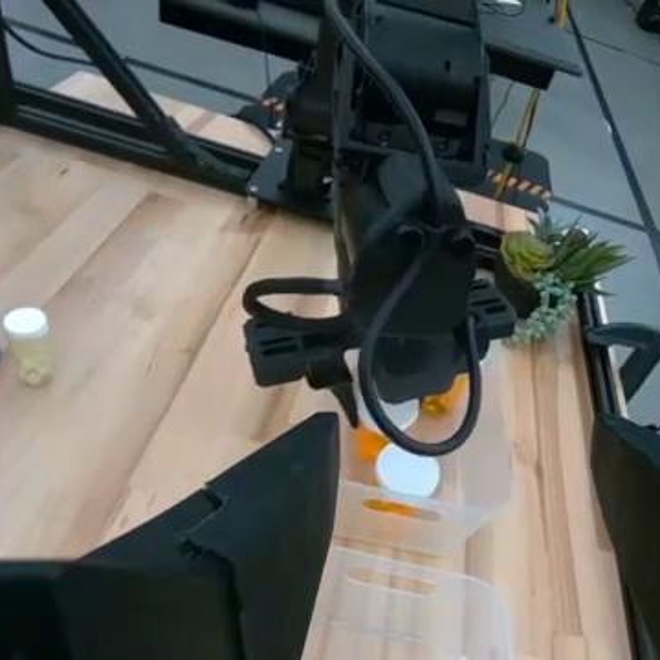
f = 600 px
Is the gap between the fingertips and the bottle @ <24, 323> smaller than 200 mm? Yes or no?
Answer: No
